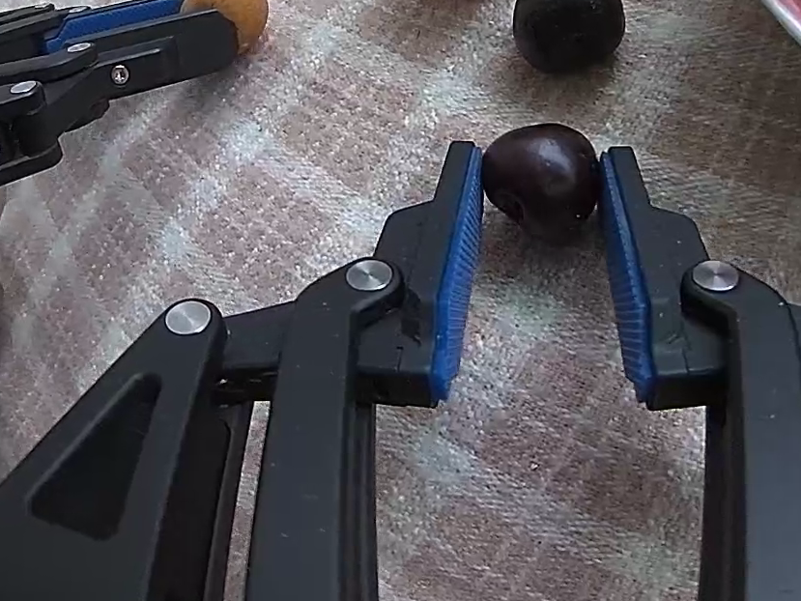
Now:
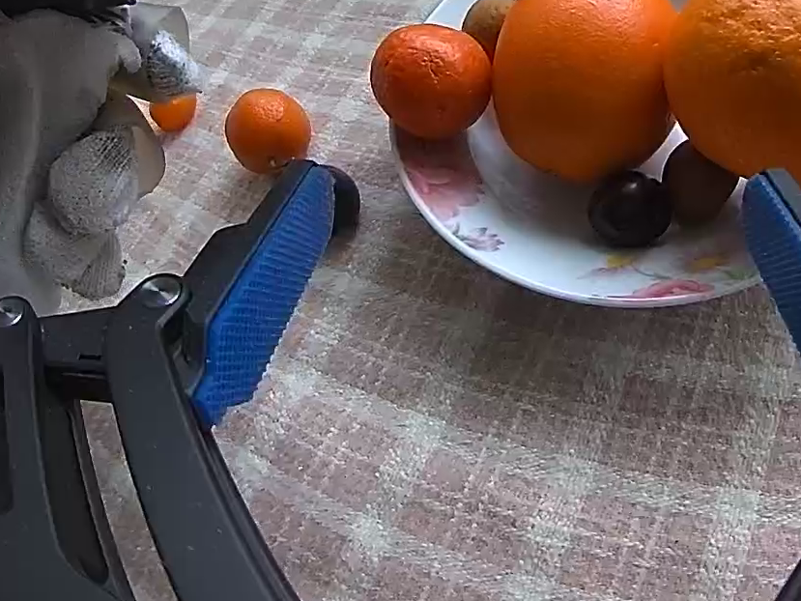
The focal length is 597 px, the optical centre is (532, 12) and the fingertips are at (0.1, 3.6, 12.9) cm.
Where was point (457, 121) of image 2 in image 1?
out of view
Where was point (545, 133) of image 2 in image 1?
out of view
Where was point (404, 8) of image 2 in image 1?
out of view
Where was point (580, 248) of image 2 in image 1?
out of view
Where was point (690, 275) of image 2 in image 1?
out of view
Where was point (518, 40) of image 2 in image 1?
out of view
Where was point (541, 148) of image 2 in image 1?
out of view
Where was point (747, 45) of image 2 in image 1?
out of view
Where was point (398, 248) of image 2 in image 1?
[688, 99]
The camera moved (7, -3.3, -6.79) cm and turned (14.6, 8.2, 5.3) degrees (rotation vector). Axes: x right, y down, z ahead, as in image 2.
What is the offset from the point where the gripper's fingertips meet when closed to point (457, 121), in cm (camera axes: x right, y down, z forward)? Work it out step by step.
Same point in image 1: out of view, so can't triangulate
Depth ~ 18.7 cm
Right of the camera = (x - centre x) * depth / focal length = (457 - 532) * 18.7 / 597 = -2.3 cm
Down from the camera = (y - centre y) * depth / focal length = (121 - 12) * 18.7 / 597 = 3.4 cm
From the fingertips = (right, down, depth) - fingertips = (-2.3, 3.4, 18.7) - (0.1, 3.6, 12.9) = (-2.4, -0.2, 5.8) cm
If I closed now, would that point be between the fingertips? no
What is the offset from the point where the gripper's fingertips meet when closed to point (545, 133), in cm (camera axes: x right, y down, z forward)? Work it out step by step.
Same point in image 1: out of view, so can't triangulate
Depth ~ 17.4 cm
Right of the camera = (x - centre x) * depth / focal length = (545 - 532) * 17.4 / 597 = 0.4 cm
Down from the camera = (y - centre y) * depth / focal length = (133 - 12) * 17.4 / 597 = 3.5 cm
From the fingertips = (right, down, depth) - fingertips = (0.4, 3.5, 17.4) - (0.1, 3.6, 12.9) = (0.3, -0.1, 4.5) cm
If I closed now, would that point be between the fingertips? no
